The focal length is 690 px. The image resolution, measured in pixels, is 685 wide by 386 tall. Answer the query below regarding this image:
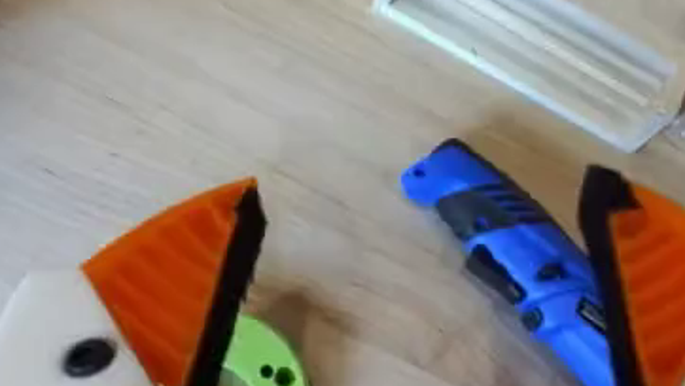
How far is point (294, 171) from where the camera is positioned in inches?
15.50

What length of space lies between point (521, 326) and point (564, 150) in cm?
11.8

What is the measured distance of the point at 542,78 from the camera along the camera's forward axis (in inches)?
16.85

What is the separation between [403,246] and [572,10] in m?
0.174

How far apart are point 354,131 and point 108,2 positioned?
0.166m

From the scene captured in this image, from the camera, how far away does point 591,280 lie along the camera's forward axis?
34.2cm

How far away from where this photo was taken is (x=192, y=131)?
15.58 inches

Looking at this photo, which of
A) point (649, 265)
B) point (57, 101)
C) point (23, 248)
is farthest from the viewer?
point (57, 101)

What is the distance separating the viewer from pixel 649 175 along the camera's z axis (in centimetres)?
42.2

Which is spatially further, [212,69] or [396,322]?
[212,69]

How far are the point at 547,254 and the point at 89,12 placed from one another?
297 millimetres

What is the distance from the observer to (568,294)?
339 millimetres

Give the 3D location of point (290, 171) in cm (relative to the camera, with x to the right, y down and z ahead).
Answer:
(-2.9, -1.2, 39.3)

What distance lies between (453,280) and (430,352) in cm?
4.2

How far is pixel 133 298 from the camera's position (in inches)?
5.41

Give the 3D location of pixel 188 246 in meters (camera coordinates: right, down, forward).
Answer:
(-0.033, 0.012, 0.154)

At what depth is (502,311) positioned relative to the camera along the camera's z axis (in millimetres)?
375

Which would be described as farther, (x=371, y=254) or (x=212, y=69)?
(x=212, y=69)

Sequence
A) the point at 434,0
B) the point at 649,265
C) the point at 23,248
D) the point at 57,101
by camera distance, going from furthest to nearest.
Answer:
the point at 434,0 → the point at 57,101 → the point at 23,248 → the point at 649,265

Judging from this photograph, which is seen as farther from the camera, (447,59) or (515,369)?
(447,59)

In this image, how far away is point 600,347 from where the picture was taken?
12.95 inches

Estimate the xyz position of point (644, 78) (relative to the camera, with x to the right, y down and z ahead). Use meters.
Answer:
(0.181, -0.069, 0.400)

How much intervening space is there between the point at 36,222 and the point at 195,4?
15.9cm
